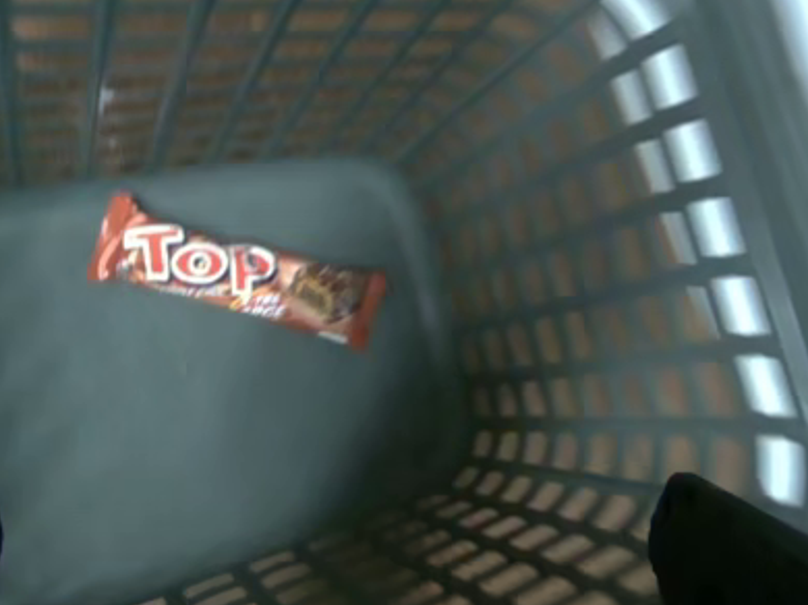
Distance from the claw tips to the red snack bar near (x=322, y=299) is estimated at 32.7 centimetres.
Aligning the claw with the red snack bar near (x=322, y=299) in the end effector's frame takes 0.1 centimetres left and 12.9 centimetres down.
